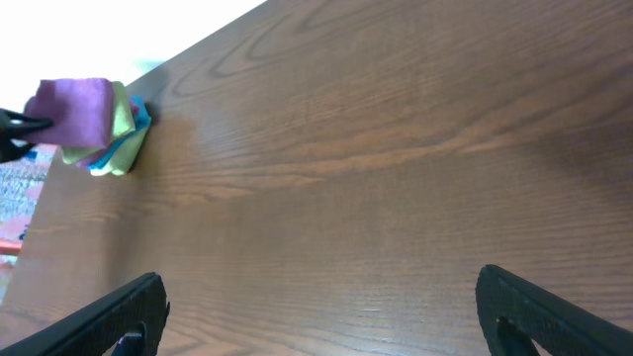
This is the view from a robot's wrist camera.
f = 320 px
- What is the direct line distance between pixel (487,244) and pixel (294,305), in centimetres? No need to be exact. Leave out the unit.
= 19
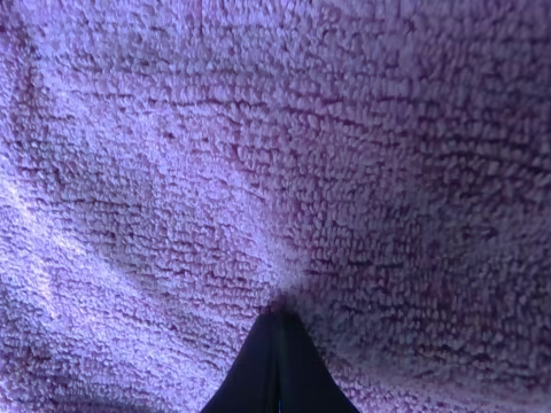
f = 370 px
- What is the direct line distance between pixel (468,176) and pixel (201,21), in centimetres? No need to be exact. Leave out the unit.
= 6
